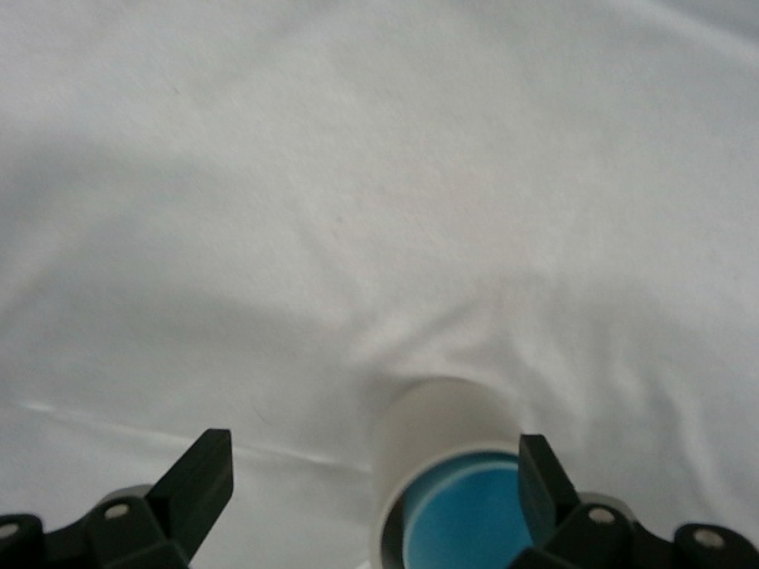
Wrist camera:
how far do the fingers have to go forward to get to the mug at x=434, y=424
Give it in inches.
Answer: Looks like 2.6 inches.
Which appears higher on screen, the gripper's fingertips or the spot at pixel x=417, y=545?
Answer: The gripper's fingertips are higher in the image.
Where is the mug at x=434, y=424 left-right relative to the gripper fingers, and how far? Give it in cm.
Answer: Something like 2.3 centimetres to the right.
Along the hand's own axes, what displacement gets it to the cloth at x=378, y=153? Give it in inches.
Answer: The hand-frame displacement from the fingertips to the cloth at x=378, y=153 is 0.2 inches to the left, 4.6 inches up and 4.2 inches forward.
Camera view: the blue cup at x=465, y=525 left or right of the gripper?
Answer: I'm going with right.
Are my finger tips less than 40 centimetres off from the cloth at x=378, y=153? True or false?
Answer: true
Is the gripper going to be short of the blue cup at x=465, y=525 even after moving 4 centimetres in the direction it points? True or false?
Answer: false
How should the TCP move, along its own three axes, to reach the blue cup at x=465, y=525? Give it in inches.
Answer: Go 1.3 inches to the right, 1.5 inches down and 0.9 inches forward.
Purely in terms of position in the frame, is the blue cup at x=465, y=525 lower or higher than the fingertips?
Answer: In the frame, the blue cup at x=465, y=525 appears lower than the fingertips.
